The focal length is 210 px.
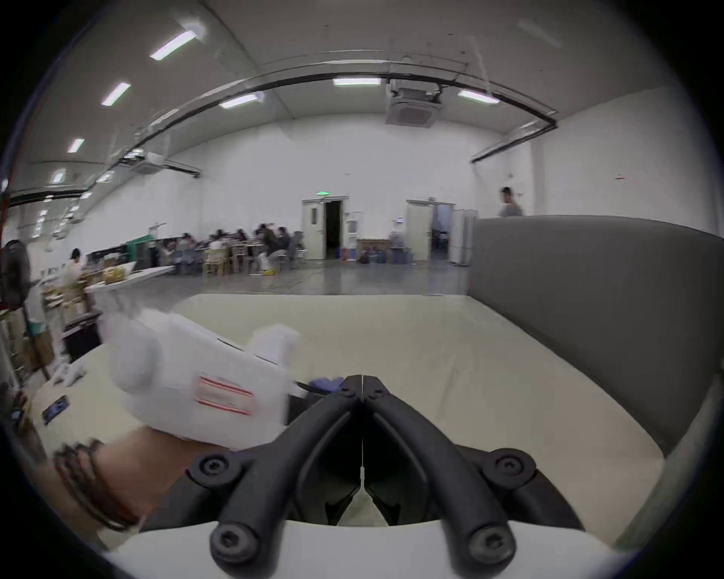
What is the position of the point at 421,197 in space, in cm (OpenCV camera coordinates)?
(206.1, -319.8, 681.9)

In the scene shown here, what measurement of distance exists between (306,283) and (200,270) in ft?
12.191

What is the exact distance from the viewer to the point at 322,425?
0.101 meters

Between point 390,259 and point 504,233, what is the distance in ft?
18.849

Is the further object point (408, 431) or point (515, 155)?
point (515, 155)

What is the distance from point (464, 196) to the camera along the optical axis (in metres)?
6.755

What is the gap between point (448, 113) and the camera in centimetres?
541.1

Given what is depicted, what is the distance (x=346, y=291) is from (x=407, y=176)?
5.281 m

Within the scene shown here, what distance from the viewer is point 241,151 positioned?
20.220 ft

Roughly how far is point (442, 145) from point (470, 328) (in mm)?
8020

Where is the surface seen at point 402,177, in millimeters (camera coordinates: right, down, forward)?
(1382, -3850, 6639)

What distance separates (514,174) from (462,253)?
4.244 meters

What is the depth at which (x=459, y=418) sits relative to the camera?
389 mm

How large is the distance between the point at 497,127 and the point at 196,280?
1105.3 centimetres

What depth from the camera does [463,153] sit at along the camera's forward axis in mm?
6308

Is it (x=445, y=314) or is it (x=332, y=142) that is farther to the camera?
(x=332, y=142)

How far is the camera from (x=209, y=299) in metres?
1.227

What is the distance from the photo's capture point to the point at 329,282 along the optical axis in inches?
166.83

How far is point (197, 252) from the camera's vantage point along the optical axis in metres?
4.864

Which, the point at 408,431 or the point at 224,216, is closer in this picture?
the point at 408,431

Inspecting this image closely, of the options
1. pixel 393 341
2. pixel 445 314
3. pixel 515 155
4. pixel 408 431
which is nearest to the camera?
pixel 408 431

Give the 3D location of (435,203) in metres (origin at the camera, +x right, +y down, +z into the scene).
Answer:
(2.577, -3.041, 6.862)

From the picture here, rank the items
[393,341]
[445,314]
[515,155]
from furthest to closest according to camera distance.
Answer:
[515,155], [445,314], [393,341]
